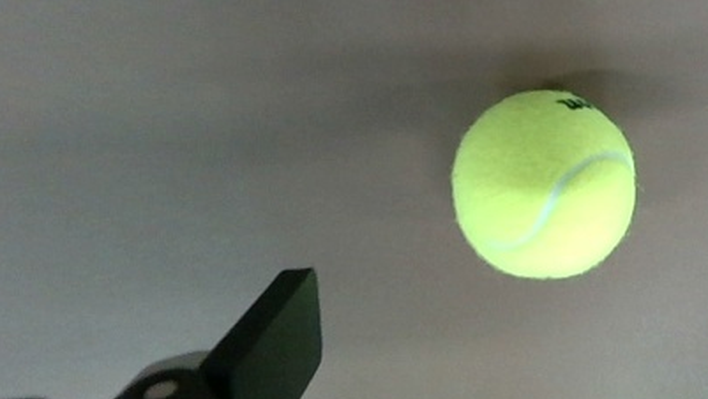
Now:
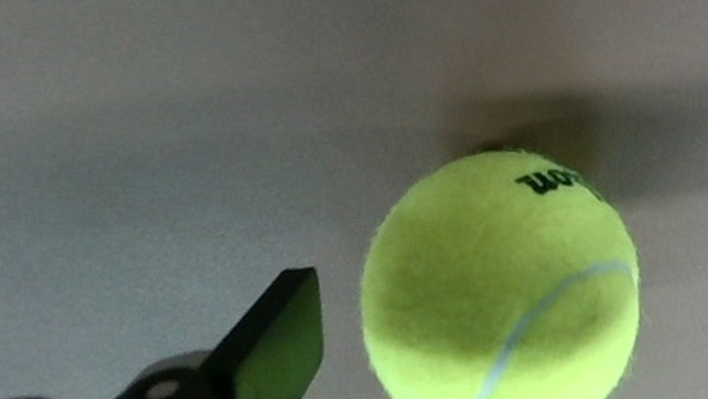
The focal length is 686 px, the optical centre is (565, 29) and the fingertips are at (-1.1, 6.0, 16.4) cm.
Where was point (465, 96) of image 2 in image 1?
[509, 53]
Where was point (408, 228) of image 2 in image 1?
[485, 128]
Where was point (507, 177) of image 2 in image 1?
[550, 99]
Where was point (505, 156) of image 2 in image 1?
[545, 91]
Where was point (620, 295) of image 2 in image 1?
[622, 174]
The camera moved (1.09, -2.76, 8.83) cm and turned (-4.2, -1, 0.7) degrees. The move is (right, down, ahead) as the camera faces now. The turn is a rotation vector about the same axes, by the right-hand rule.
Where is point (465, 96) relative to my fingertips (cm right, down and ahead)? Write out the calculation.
Match in image 1: (509, 53)
Lens distortion: small
With the camera's turn undone = (509, 53) rotated by (4.2, 1, -0.7) degrees = (521, 3)
Shift in y = 3 - 96 = -93 px
Pixels from centre = 3 - 29 = -26 px
Depth = (focal length * move down - pixels from centre * move ahead) / shift = (686 * (-2.76) - (-26) * 8.83) / (-93) = (-1893.36 - (-229.58)) / (-93) = -1663.78 / (-93) = 17.9 cm
Right of the camera = (x - centre x) * depth / focal length = (465 - 565) * 17.9 / 686 = -2.6 cm
Down from the camera = (y - centre y) * depth / focal length = (96 - 29) * 17.9 / 686 = 1.7 cm
From the fingertips = (right, down, depth) - fingertips = (-2.6, 1.7, 17.9) - (-1.1, 6.0, 16.4) = (-1.5, -4.3, 1.5) cm
Between the fingers? no
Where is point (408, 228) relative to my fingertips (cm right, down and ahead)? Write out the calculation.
Match in image 1: (485, 128)
Lens distortion: small
With the camera's turn undone = (485, 128) rotated by (4.2, 1, -0.7) degrees = (499, 78)
Shift in y = 78 - 228 = -150 px
Pixels from centre = 78 - 29 = 49 px
Depth = (focal length * move down - pixels from centre * move ahead) / shift = (686 * (-2.76) - 49 * 8.83) / (-150) = (-1893.36 - 432.67) / (-150) = -2326.03 / (-150) = 15.5 cm
Right of the camera = (x - centre x) * depth / focal length = (408 - 565) * 15.5 / 686 = -3.5 cm
Down from the camera = (y - centre y) * depth / focal length = (228 - 29) * 15.5 / 686 = 4.5 cm
From the fingertips = (right, down, depth) - fingertips = (-3.5, 4.5, 15.5) - (-1.1, 6.0, 16.4) = (-2.4, -1.5, -0.9) cm
Between the fingers? maybe
